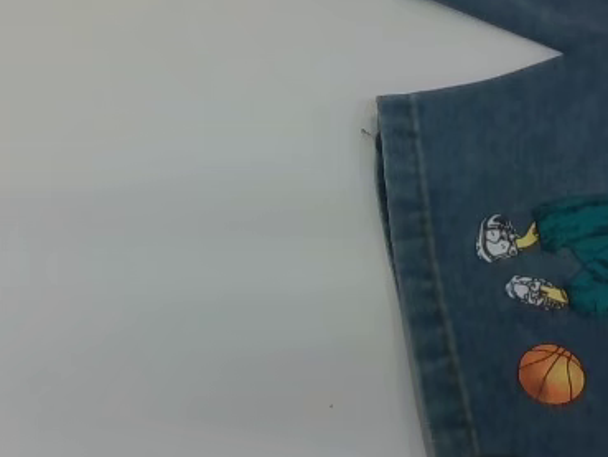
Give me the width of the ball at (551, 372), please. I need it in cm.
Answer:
approx. 2.7 centimetres
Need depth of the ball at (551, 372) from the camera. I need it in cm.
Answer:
approx. 42.9 centimetres
